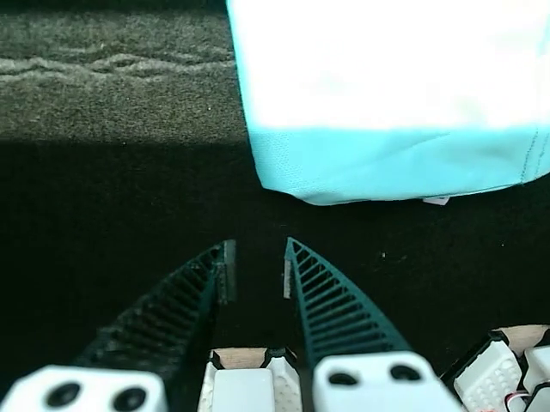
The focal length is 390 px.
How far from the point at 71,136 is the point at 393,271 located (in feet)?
0.69

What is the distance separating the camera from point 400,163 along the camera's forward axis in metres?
0.21

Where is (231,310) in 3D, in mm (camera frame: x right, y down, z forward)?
(-23, 74, 262)

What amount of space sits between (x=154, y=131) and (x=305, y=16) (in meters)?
0.10

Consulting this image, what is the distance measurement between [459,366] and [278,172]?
0.682ft

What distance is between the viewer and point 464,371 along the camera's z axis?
0.29 m

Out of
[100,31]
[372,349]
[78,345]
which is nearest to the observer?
[372,349]

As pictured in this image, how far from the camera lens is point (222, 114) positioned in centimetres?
21.2

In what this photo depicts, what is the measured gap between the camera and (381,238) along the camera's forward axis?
245 millimetres

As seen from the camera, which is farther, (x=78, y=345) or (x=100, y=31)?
(x=78, y=345)

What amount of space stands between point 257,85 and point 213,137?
0.127ft

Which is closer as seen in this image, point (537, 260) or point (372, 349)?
point (372, 349)

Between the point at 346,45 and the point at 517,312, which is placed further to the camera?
the point at 517,312

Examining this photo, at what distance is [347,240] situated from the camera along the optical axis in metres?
0.24

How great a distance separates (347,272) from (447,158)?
9.2 centimetres

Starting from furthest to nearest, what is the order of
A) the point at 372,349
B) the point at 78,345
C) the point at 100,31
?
1. the point at 78,345
2. the point at 100,31
3. the point at 372,349

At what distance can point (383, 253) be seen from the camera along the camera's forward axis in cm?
25.0

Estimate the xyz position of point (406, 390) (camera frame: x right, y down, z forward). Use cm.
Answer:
(2.7, 3.6, 7.4)

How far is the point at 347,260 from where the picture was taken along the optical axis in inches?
9.86

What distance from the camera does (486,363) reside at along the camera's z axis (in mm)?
289

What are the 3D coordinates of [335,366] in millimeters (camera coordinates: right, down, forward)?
(14, 33, 79)

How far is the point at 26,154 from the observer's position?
0.22 metres

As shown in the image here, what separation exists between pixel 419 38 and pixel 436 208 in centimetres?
9.9
